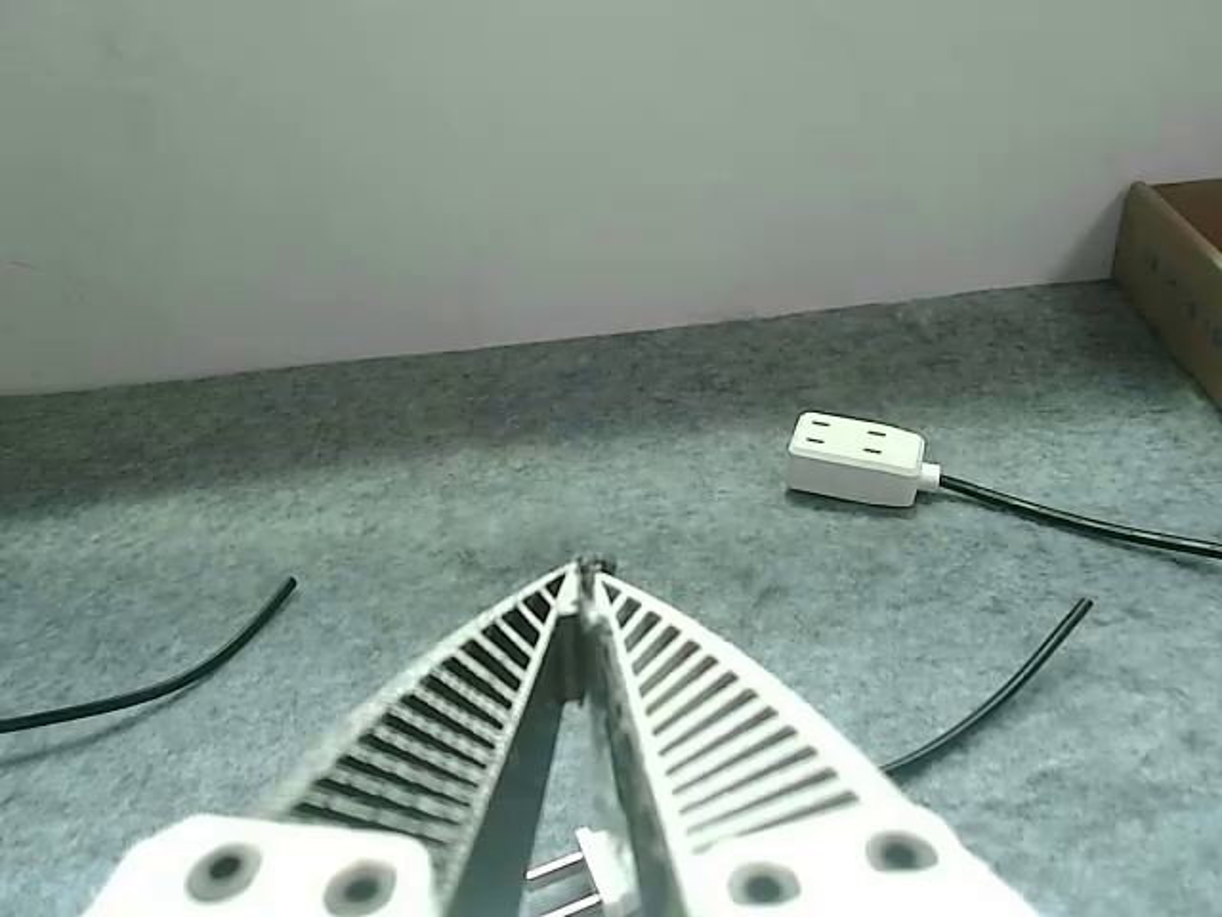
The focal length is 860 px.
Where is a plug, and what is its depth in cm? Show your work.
Position in the image: (842, 457)
Edge pixels: (789, 447), (939, 476)
Size in pixels = sqrt((939 - 789)^2 + (476 - 447)^2) = 153 px
Real size ≈ 5.7 cm
Distance from the camera = focal length * real size / size in pixels = 860 * 5.7 / 153 = 32.0 cm
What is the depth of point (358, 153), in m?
0.422
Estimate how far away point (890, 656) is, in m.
0.270
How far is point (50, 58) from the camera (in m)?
0.396
